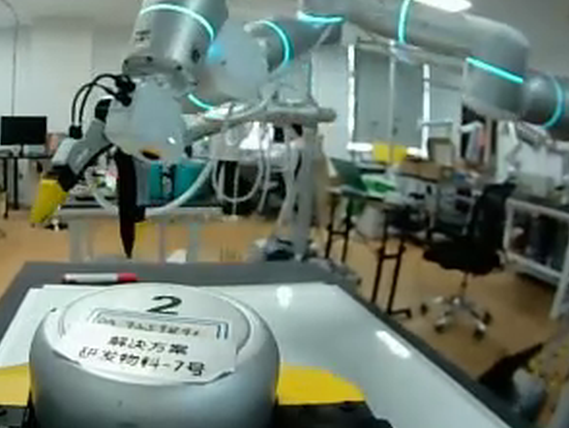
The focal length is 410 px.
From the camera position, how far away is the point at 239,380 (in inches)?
2.75

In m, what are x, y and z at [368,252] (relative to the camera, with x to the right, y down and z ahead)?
(0.824, 0.369, 3.898)

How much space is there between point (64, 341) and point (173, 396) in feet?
0.077

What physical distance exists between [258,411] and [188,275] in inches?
30.37

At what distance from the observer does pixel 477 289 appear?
3.081m

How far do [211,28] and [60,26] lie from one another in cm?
494.9

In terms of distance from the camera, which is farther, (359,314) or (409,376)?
(359,314)

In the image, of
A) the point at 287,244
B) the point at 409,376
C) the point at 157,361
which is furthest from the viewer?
the point at 287,244

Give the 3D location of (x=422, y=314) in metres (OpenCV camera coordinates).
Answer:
(0.957, 0.658, 2.591)

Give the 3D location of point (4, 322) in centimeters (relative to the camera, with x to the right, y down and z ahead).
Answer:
(-40.4, 17.3, 49.3)

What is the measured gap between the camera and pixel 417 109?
5.128m

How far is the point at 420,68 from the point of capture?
16.692 ft

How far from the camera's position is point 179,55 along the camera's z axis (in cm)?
41.6

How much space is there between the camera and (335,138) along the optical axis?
506.2cm

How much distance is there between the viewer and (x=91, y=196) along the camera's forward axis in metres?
1.600

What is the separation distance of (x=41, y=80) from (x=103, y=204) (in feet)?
12.341

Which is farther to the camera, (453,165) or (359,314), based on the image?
(453,165)

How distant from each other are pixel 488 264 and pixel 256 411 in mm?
2647

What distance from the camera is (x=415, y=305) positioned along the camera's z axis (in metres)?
2.743

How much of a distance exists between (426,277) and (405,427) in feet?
10.330

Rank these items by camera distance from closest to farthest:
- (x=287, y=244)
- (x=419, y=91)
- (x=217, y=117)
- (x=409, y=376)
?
(x=409, y=376) < (x=217, y=117) < (x=287, y=244) < (x=419, y=91)

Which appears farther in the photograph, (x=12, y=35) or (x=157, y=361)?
(x=12, y=35)

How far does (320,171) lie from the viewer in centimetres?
277.6
